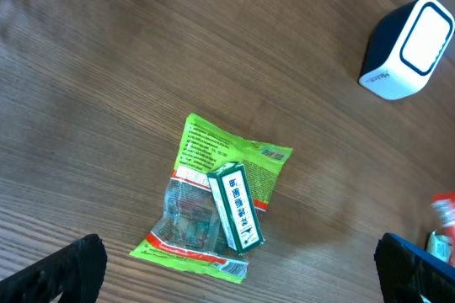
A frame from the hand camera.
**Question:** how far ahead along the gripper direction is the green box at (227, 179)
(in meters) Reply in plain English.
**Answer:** The fingertips would draw level with the green box at (227, 179) after a forward move of 0.172m.

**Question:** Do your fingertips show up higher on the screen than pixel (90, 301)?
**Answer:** Yes.

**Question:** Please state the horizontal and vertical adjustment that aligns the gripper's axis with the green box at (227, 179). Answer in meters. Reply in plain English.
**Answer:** To center the green box at (227, 179) on the tool axis, the gripper moves 0.015m left and 0.078m down.

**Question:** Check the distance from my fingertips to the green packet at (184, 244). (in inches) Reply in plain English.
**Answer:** Right now, the green packet at (184, 244) is 8.0in from the gripper tips.

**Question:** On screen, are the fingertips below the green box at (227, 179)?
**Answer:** Yes.

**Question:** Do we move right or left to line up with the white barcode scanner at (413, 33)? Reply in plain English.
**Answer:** With the gripper as reference, the white barcode scanner at (413, 33) sits to the right.

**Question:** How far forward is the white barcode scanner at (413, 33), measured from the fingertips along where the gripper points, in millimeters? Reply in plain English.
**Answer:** Looking down the gripper's axis, the fingertips are behind the white barcode scanner at (413, 33) by 335mm.

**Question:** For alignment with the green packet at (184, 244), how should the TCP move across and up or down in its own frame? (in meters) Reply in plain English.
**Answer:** The alignment correction needed for the green packet at (184, 244) in the gripper's own frame is 0.059m left and 0.137m down.

